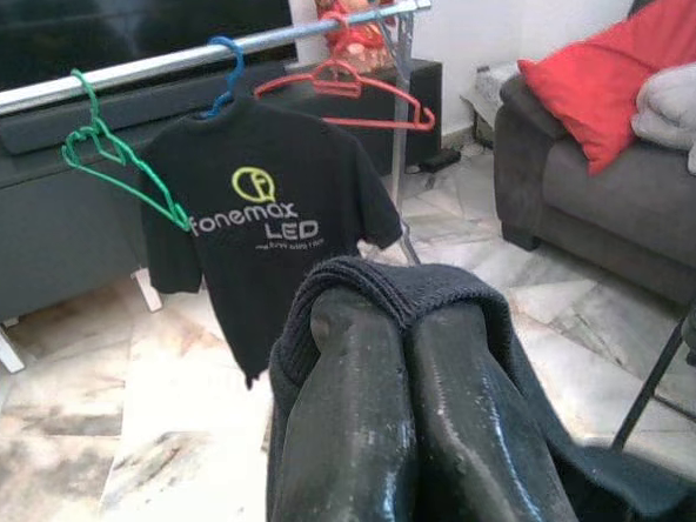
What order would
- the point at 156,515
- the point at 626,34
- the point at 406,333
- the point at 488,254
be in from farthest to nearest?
the point at 488,254
the point at 626,34
the point at 156,515
the point at 406,333

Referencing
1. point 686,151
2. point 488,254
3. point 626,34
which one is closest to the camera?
point 686,151

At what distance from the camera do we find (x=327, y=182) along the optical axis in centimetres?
74.6

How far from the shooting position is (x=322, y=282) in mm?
92

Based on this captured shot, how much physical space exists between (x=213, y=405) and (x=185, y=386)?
0.108m

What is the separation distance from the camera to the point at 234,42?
65.4 cm

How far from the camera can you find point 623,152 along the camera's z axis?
3.896 ft

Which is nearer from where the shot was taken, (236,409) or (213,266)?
(213,266)

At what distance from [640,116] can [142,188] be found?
1.154 m

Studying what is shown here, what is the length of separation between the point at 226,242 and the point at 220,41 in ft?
1.113

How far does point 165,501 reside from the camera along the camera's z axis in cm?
96.3

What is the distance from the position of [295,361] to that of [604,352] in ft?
4.193

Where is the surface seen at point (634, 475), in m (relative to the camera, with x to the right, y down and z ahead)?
(0.085, 0.063, 0.136)

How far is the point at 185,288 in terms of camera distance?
36.73 inches

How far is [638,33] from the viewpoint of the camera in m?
1.299

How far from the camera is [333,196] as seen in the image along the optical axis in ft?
2.497

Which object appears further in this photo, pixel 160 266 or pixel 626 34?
pixel 626 34

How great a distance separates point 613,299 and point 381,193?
0.934 meters

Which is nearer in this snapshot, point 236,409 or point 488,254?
point 236,409

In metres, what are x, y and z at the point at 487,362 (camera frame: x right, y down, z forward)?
(0.021, 0.015, 0.069)

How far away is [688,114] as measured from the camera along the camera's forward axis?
1068mm

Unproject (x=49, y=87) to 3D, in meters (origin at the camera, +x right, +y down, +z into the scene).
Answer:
(-0.364, -0.212, 0.585)

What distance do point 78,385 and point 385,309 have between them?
4.576ft
